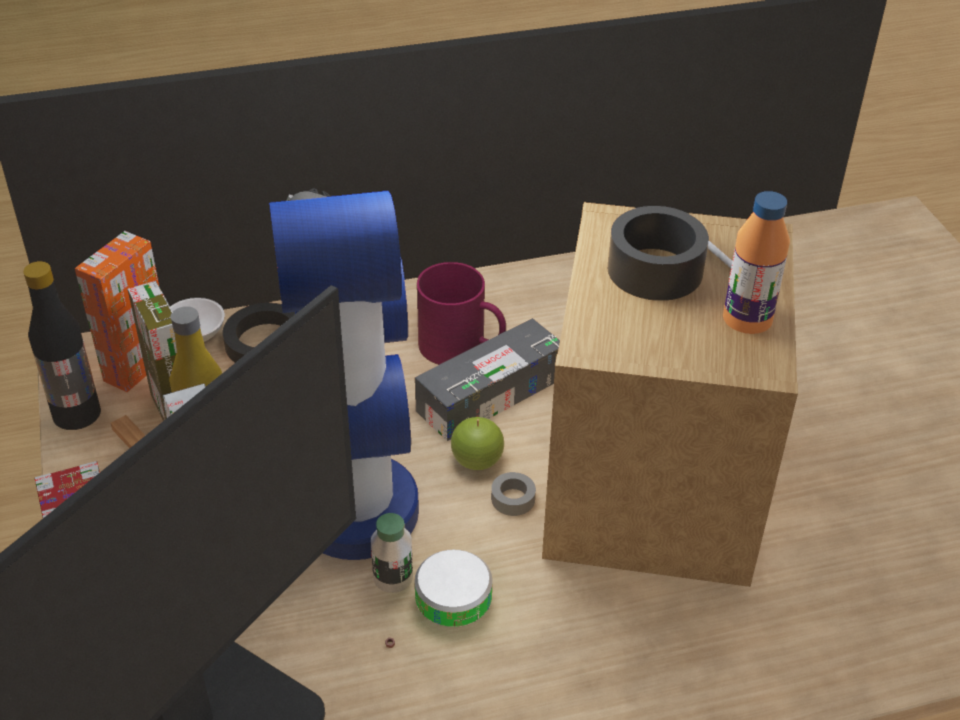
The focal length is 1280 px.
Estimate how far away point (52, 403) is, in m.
1.577
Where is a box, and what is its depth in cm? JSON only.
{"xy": [487, 377], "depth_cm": 159.5}
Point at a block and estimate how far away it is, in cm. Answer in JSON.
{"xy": [127, 431], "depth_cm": 158.6}
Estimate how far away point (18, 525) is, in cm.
264.6
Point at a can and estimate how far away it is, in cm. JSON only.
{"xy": [453, 588], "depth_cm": 138.3}
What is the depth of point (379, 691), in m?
1.327
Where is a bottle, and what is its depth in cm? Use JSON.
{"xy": [391, 554], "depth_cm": 137.9}
